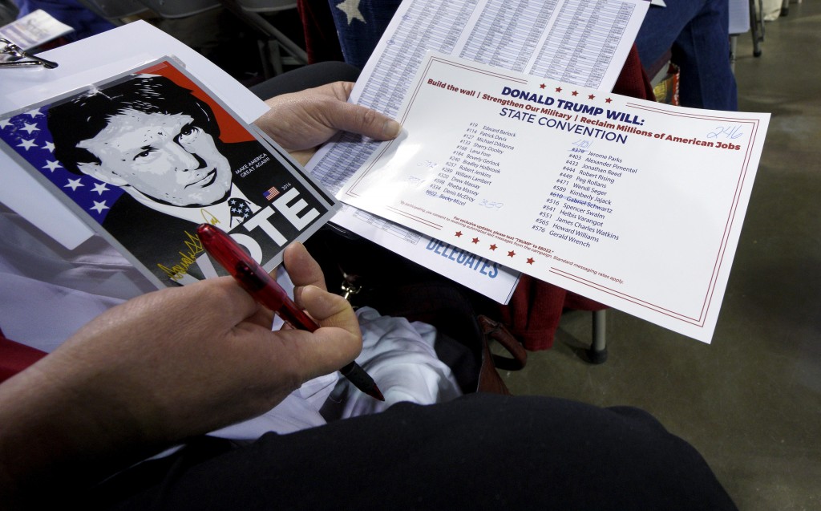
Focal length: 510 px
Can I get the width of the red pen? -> Probably around 1.2 centimeters.
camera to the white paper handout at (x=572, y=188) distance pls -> Looks like 30.7 centimeters.
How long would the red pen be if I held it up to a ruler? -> Probably 12.0 centimeters.
